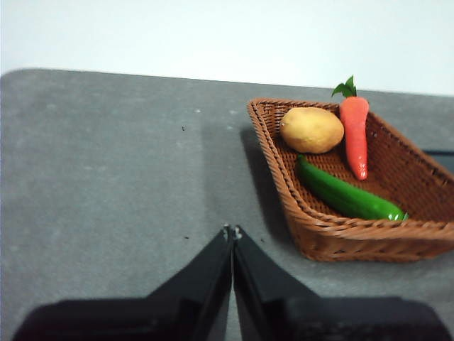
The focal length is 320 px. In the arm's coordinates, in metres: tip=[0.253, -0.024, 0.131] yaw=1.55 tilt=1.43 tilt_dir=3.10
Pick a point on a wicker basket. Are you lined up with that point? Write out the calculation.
Wicker basket: at (284, 185)
Spot straight below the gripper: below the image
Gap right in the image ≈ 0.054 m
Gap up in the image ≈ 0.143 m
Image right, in the arm's axes = (cos(yaw), sin(yaw)) = (cos(1.55), sin(1.55)) = (0.021, 1.000)
Image up, in the arm's axes = (-sin(yaw), cos(yaw)) = (-1.000, 0.021)
Move = gap right × image right + gap up × image up = 0.054 × (0.021, 1.000) + 0.143 × (-1.000, 0.021) = (-0.142, 0.057) m
Goal = tip + move = (0.253, -0.024) + (-0.142, 0.057) = (0.111, 0.033) m
Length of the move = √((-0.142)² + 0.057²) = 0.153 m
Lined up (within 0.02 m)? 0.153 ≥ 0.02, so no
